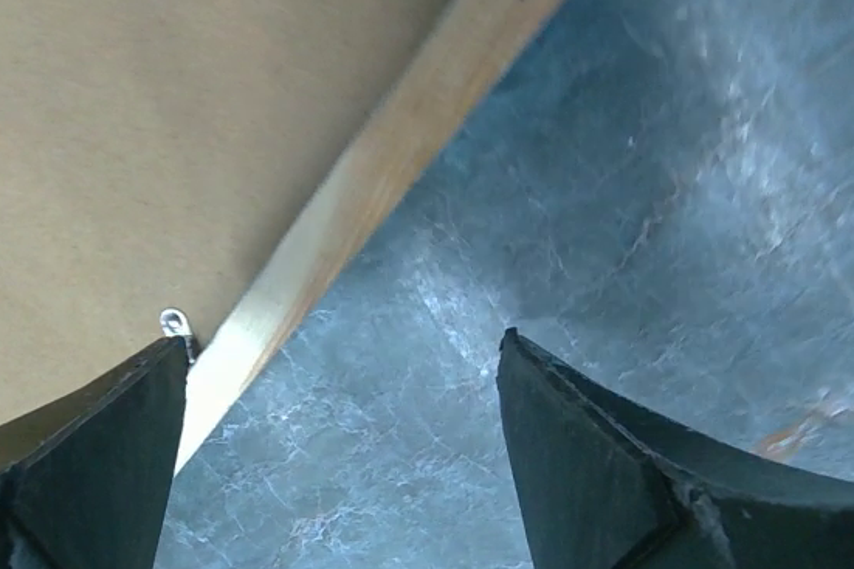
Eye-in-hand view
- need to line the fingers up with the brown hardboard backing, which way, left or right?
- Left.
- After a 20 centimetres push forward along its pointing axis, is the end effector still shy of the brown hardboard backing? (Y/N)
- N.
